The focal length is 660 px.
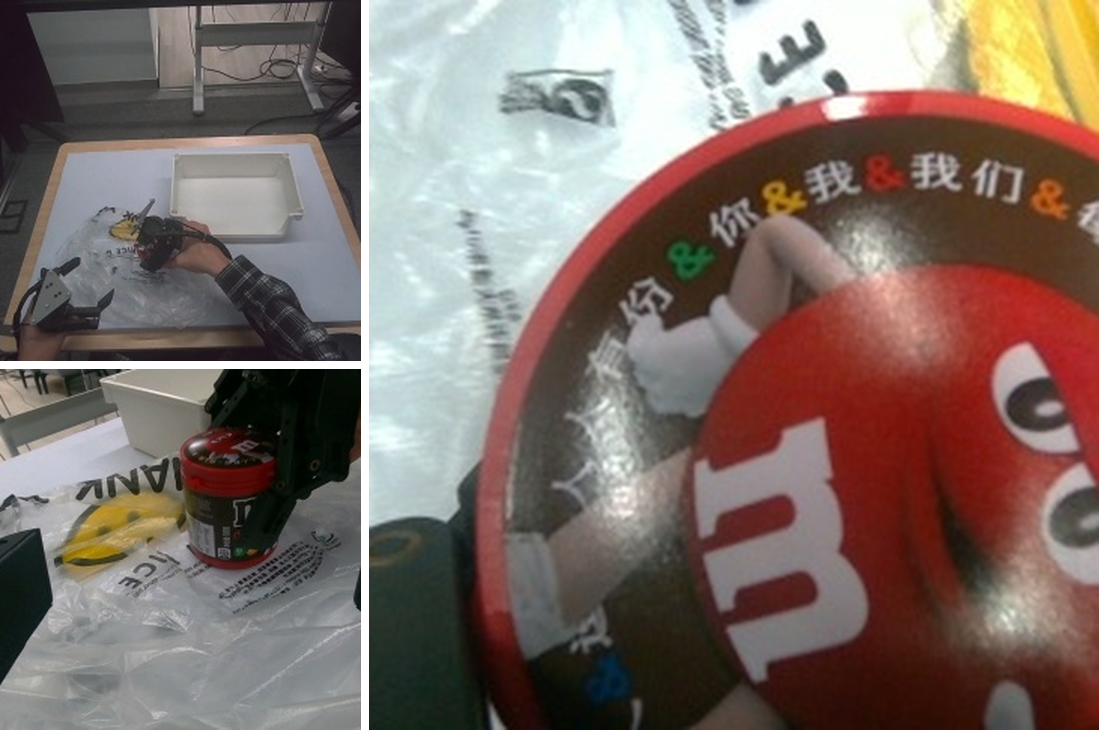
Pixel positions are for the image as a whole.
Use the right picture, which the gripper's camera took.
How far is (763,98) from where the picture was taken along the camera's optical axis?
12.6 centimetres

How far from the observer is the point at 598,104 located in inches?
5.15

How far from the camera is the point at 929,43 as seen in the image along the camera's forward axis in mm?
129

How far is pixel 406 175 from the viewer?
0.122 m

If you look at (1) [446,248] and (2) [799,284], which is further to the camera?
(1) [446,248]

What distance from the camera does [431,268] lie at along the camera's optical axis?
0.124m

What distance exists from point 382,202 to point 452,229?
11mm

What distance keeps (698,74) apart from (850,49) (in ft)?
0.099

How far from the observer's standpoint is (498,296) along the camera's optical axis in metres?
0.127

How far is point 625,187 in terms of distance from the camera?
12.9 centimetres

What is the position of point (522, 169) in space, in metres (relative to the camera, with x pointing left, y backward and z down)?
(0.040, -0.129, -0.037)

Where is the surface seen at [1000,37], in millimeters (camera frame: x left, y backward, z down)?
(-50, -119, -61)

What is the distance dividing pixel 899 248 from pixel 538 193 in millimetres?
100

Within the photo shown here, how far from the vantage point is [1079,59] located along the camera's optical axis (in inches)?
4.57

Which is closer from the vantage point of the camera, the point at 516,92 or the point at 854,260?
the point at 854,260

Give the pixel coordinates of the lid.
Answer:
(929,442)

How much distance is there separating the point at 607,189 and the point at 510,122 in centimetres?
2.2
